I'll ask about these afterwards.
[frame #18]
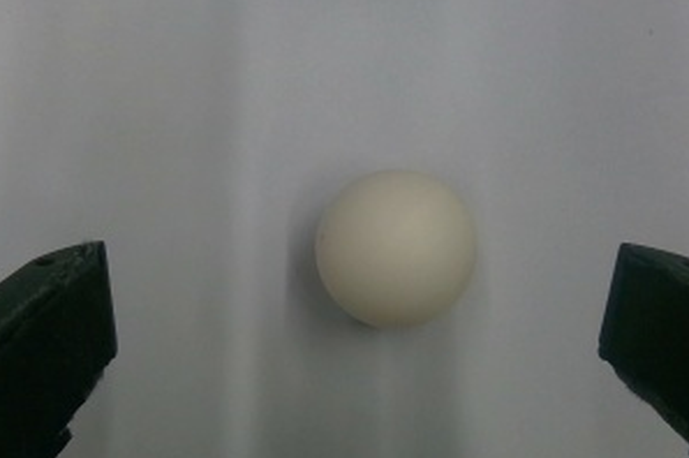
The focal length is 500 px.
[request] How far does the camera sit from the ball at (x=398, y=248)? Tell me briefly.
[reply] The ball at (x=398, y=248) sits about 4.3in away.
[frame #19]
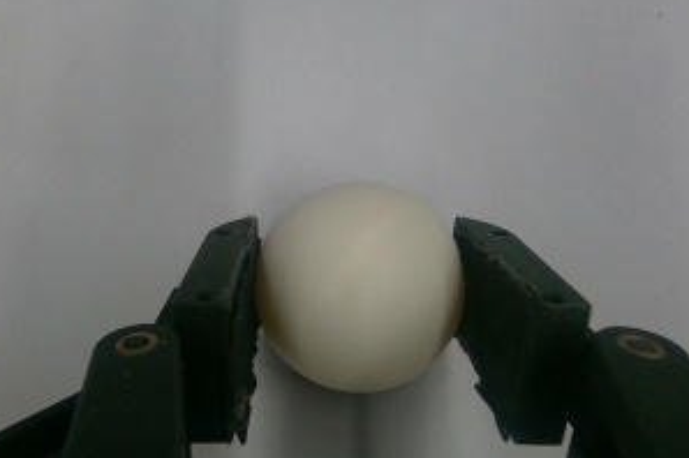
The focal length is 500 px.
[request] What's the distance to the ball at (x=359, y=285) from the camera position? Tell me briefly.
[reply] The depth is 2.9in.
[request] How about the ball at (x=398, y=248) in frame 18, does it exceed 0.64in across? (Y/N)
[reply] Y
